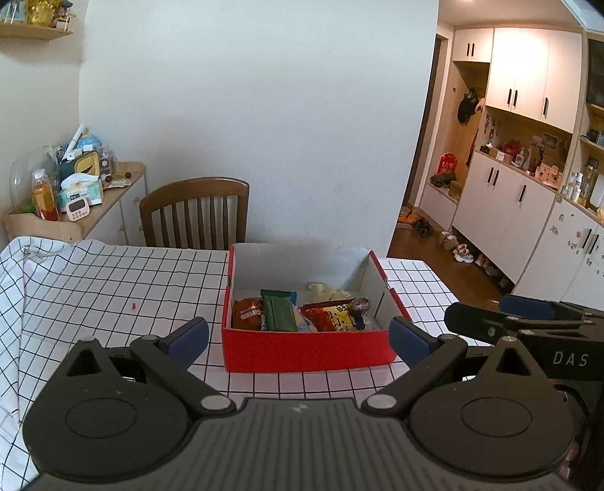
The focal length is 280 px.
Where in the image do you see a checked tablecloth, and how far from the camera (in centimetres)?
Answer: (94, 295), 48.0 cm
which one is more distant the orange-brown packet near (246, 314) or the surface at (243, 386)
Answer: the orange-brown packet near (246, 314)
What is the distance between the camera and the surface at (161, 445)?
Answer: 4.1 cm
